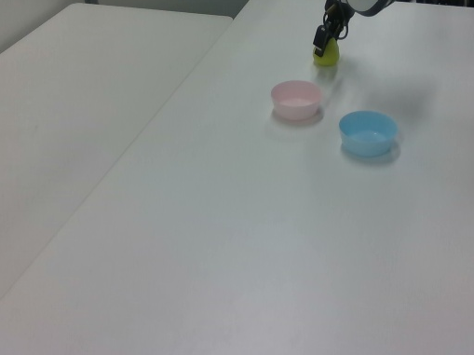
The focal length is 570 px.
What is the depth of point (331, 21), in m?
1.37
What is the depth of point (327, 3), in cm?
135.5
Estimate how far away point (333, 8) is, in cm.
134.1
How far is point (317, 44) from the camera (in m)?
1.40
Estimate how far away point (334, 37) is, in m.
1.48
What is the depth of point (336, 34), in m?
1.47
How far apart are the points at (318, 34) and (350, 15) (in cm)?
8.7
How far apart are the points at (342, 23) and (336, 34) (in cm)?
6.1
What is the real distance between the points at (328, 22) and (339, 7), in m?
0.05
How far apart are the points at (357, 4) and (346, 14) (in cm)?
17.5
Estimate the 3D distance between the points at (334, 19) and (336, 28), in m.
0.04
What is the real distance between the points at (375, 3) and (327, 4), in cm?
22.0
